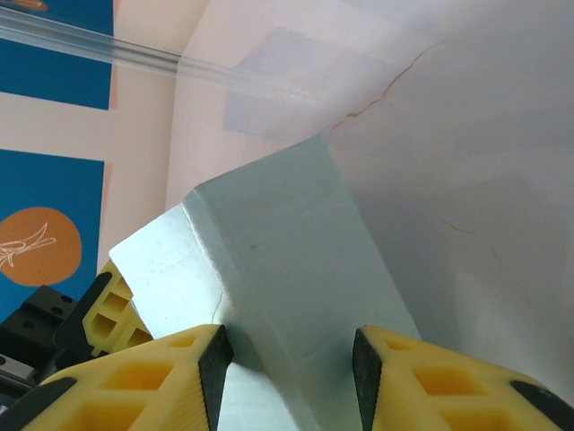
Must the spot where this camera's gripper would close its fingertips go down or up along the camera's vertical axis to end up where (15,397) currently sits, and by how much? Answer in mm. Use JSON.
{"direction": "down", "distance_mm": 50}

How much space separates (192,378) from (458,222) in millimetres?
92

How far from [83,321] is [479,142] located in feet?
0.590

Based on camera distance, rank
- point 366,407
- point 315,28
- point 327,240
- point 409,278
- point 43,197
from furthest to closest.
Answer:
point 43,197
point 315,28
point 409,278
point 327,240
point 366,407

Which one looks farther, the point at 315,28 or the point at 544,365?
the point at 315,28

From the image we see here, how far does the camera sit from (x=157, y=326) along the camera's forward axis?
0.363 ft

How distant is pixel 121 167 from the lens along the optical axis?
2.498ft

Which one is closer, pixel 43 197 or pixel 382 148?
pixel 382 148

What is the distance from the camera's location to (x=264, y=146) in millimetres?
270

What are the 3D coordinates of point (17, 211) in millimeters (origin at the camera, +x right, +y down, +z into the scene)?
(-525, -8, 684)

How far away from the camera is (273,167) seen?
97 mm

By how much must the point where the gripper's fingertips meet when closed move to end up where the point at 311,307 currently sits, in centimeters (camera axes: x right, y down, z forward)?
(0.6, -0.9, 0.0)

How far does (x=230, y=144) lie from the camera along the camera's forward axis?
354mm

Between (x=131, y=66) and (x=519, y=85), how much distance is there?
2.687ft

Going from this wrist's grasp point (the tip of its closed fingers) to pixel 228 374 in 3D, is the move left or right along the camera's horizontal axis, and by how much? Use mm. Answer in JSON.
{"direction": "left", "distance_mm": 17}

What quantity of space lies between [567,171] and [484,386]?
0.060 metres

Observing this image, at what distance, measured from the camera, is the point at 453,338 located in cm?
11.2

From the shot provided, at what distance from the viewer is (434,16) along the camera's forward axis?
12.8cm

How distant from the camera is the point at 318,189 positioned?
0.341 feet

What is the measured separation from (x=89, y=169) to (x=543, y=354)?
81.4 cm

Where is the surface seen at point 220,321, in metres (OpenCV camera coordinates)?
(-0.017, 0.028, 0.094)

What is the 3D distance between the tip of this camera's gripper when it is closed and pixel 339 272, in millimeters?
24

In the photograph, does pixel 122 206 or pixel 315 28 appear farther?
pixel 122 206

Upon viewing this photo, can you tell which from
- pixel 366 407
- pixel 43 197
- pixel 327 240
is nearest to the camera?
pixel 366 407

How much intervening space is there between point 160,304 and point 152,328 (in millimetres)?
12

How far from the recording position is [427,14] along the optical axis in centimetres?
13.1

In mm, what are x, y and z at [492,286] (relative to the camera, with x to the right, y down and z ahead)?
(60, 21, 101)
